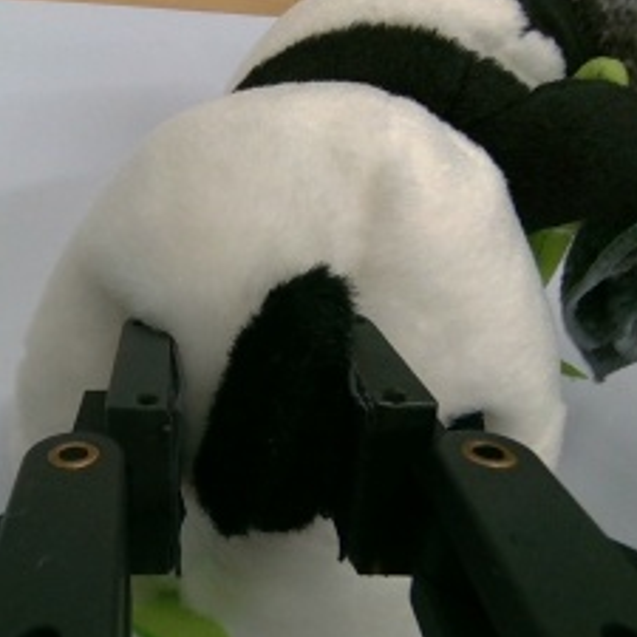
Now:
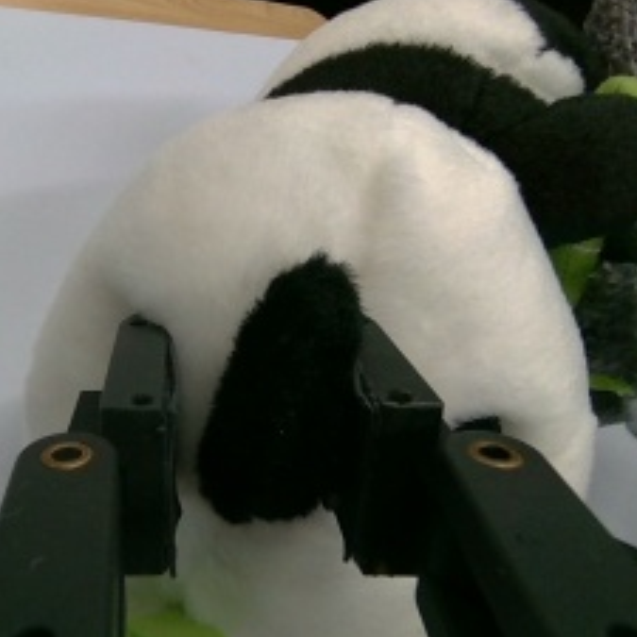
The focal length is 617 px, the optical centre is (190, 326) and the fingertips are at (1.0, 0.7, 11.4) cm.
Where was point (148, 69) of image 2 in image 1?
[121, 54]
